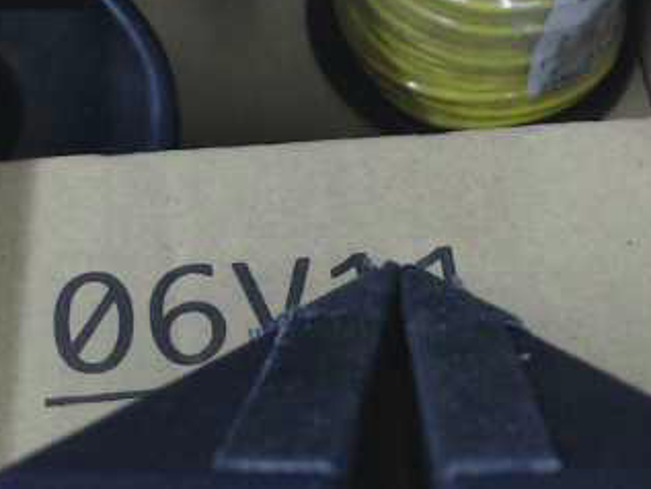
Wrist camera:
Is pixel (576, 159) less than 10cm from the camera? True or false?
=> false
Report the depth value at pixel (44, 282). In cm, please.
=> 17cm
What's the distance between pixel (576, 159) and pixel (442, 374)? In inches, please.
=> 3in
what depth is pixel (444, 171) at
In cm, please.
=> 18cm
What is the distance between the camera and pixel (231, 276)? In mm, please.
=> 169mm
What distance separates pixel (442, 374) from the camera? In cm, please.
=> 12cm
